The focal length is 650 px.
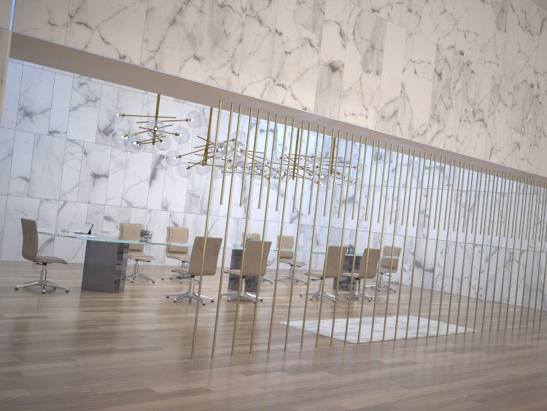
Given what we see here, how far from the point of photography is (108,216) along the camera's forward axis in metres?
13.9

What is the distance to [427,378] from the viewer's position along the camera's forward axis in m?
6.25

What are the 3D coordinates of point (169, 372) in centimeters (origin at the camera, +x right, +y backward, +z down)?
(-88, -554, 142)

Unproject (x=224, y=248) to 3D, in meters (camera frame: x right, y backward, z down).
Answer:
(-0.47, -6.27, 0.42)

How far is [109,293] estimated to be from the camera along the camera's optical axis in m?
9.79

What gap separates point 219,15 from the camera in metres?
5.73

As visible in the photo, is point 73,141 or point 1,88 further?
point 73,141

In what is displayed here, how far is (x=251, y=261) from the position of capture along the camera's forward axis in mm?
10276

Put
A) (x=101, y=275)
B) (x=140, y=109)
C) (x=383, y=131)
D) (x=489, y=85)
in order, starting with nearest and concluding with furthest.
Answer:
(x=383, y=131) < (x=489, y=85) < (x=101, y=275) < (x=140, y=109)

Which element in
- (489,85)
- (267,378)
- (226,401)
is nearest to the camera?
(226,401)

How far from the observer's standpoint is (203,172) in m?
11.7

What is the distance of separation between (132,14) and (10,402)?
2.99m

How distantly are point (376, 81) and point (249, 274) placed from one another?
13.9 ft

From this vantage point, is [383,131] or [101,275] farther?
[101,275]

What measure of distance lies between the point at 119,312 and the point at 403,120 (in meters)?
4.23

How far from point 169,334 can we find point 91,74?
115 inches

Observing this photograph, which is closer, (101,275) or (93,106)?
(101,275)

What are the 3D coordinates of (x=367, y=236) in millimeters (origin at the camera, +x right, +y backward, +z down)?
(2546, -17468, 832)

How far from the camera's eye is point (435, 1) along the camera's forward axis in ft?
25.7

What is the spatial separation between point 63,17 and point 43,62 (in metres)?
0.90

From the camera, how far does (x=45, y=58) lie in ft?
17.8

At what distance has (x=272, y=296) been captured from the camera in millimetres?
11333

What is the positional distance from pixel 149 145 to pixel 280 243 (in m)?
8.39
